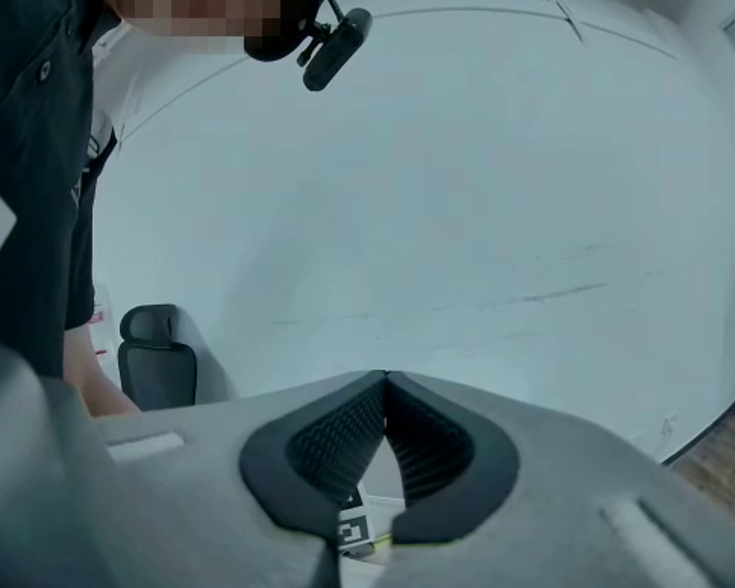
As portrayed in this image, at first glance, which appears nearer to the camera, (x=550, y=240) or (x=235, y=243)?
(x=550, y=240)

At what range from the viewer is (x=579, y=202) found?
0.47 meters

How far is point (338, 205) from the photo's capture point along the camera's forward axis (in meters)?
0.63

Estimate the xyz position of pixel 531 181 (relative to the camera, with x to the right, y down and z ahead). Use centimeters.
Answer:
(46.2, -31.1, 50.3)

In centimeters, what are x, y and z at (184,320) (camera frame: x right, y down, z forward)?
(-75.2, 12.7, 82.4)

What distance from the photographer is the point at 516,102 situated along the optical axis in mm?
474

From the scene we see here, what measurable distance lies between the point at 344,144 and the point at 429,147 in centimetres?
25.9

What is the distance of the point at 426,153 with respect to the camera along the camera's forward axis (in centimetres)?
56.2

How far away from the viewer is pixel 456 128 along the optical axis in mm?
532

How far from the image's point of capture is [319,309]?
678 mm

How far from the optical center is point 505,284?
0.55m

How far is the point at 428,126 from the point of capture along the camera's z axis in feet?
1.80

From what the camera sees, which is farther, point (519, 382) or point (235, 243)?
point (235, 243)

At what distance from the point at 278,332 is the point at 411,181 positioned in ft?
2.01

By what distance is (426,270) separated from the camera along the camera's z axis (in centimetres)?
59.9

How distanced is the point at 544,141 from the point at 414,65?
496 mm

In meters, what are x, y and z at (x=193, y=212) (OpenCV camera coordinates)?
(-0.697, -0.297, 0.762)

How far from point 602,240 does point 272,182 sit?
1058 millimetres

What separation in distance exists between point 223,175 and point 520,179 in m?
1.00

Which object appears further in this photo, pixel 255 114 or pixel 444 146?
pixel 255 114

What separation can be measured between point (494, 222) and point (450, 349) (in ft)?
1.22
